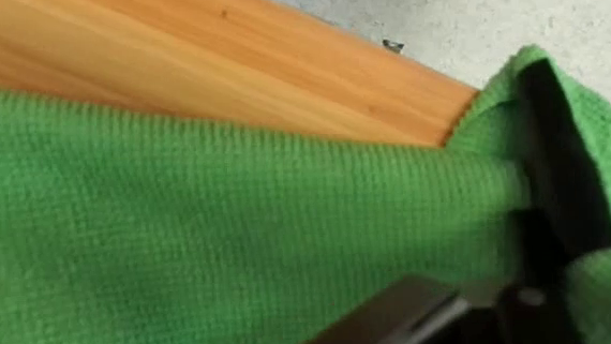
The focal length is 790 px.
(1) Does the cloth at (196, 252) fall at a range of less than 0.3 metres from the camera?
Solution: Yes.
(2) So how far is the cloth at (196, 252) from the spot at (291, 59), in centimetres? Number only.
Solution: 4.9
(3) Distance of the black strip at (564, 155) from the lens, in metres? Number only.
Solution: 0.159
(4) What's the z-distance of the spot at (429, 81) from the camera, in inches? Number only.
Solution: 7.3
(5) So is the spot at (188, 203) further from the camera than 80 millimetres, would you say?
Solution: Yes.
